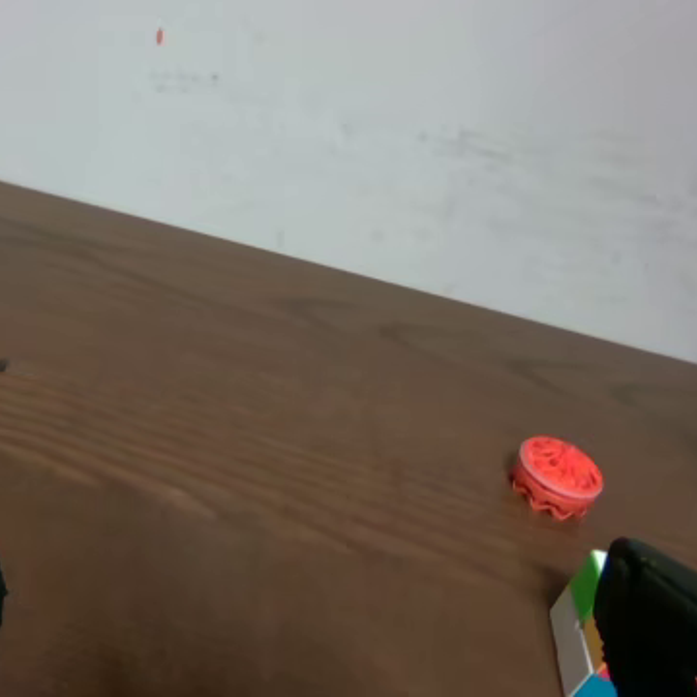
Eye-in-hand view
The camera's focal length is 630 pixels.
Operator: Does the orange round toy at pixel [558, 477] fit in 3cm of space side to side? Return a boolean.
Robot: False
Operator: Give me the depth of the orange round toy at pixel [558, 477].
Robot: 37.5cm
